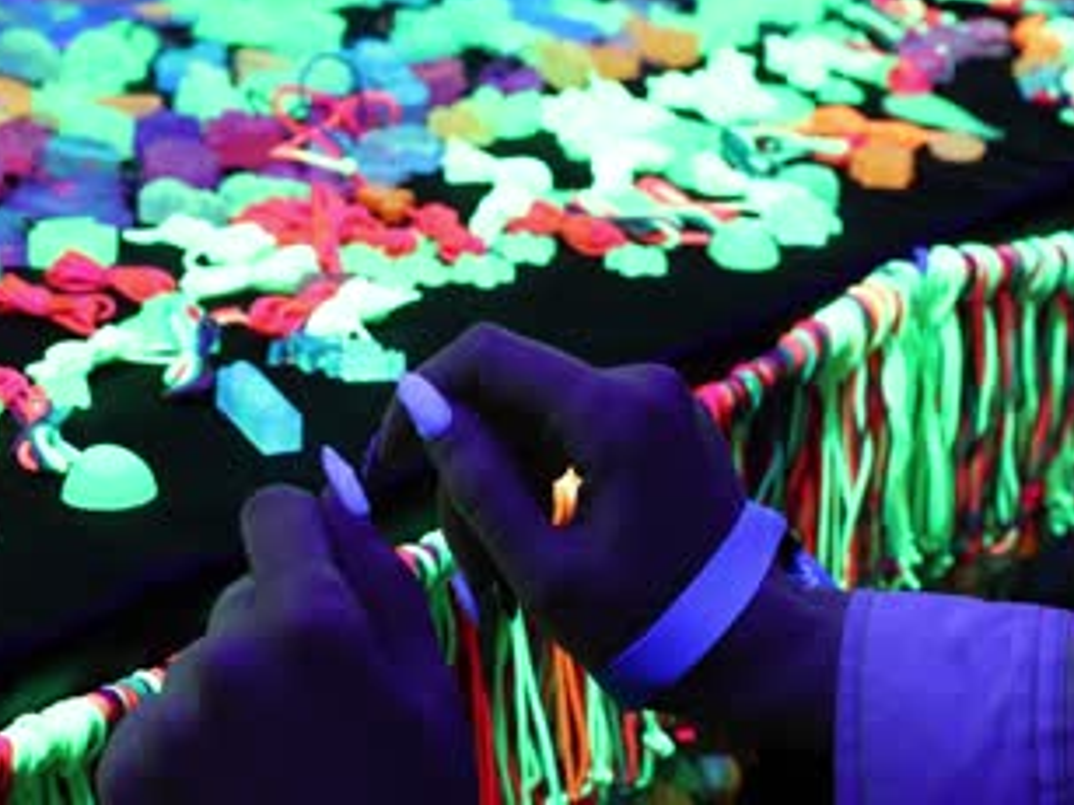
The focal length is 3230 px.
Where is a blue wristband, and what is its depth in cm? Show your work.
Position in the image: (697, 610)
Opposite edges: (620, 701), (778, 516)
Span in pixels = sqrt((778 - 620)**2 + (701 - 516)**2) = 243 px
Physical span ~ 6.3 cm
Depth = focal length * physical span / span in pixels = 3230 * 6.3 / 243 = 83.7 cm
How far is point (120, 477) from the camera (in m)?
0.969
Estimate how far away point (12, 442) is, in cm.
100.0
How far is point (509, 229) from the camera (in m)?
1.213
